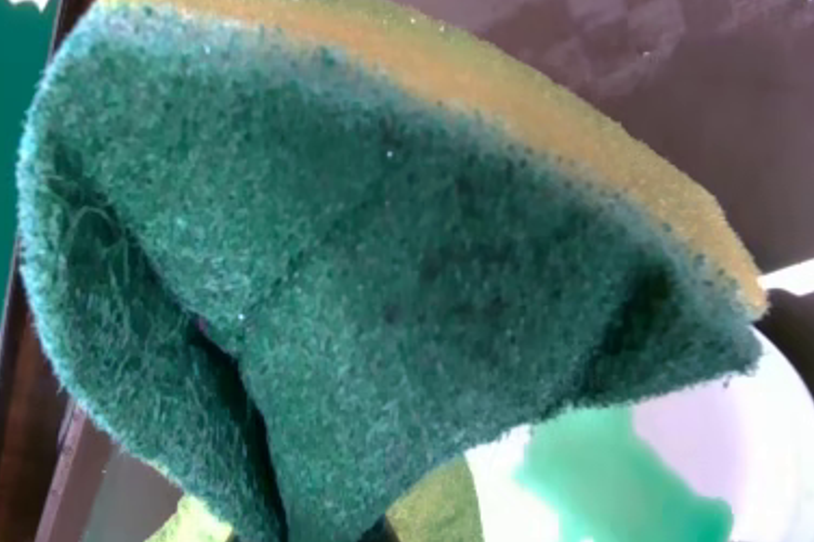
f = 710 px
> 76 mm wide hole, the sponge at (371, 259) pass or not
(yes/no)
yes
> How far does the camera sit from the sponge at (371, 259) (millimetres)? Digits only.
63
